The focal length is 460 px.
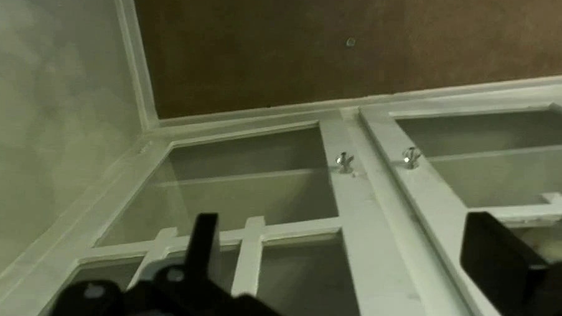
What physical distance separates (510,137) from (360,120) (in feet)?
1.070

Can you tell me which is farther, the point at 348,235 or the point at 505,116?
the point at 505,116

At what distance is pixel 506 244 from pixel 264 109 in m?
1.172

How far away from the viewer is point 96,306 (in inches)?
3.87

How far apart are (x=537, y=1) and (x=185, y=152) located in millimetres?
945

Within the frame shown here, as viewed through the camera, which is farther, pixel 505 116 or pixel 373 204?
pixel 505 116

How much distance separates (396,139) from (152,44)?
728mm

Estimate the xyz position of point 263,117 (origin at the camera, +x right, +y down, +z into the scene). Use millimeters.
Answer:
(-49, -111, 1262)

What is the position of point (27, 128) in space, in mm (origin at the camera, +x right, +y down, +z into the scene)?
(-391, -46, 687)

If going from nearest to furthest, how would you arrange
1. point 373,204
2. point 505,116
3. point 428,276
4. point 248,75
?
point 428,276 → point 373,204 → point 505,116 → point 248,75

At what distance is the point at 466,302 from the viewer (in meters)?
0.447

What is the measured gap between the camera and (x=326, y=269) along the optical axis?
554mm

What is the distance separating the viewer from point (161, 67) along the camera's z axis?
4.185 ft

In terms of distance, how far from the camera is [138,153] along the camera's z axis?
1099 mm

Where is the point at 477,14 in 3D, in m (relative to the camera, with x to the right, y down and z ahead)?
(0.489, -0.358, 1.176)

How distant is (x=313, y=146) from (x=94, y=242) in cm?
56.2

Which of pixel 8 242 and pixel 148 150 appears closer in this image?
pixel 8 242

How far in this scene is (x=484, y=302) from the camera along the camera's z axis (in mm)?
430

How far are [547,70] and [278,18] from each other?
27.76 inches

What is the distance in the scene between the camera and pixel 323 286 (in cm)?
52.8

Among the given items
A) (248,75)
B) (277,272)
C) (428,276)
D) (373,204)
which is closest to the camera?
(428,276)

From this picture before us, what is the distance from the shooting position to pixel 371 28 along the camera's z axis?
1.199 m

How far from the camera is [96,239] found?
0.669m
